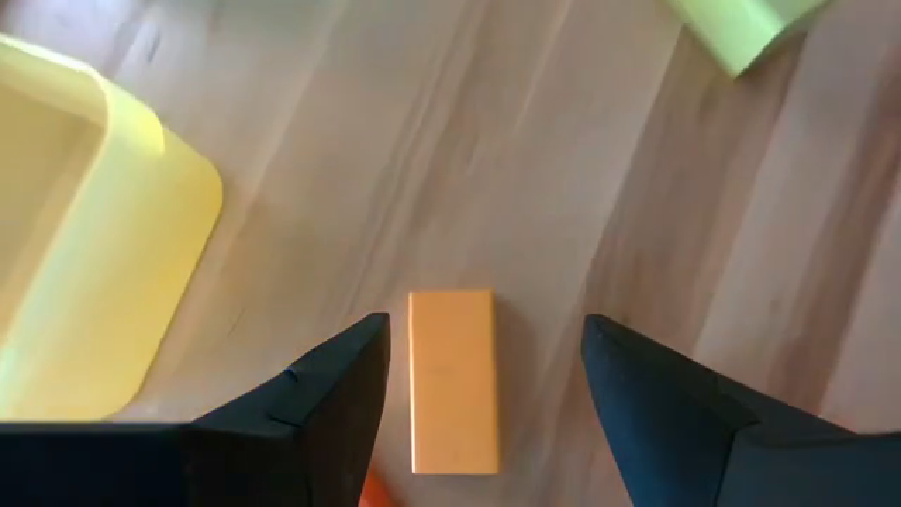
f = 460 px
Prompt: Starting from the centre of the picture, which direction leads toward the green block near column 739, row 27, right or left?
Response: Right.

Prompt: Turn the photo upside down with a half-turn. Is the green block near column 739, row 27 then to the left or right of the small orange rectangular block near column 452, row 316?
Response: Left.

Prompt: Which side should I shove the yellow bin near column 110, row 192 from, right or left, so it slides out of the frame across the more distant side edge?
Response: Left.

Prompt: Which edge of the photo, right or left, is the yellow bin near column 110, row 192 farther from?
Response: Right.

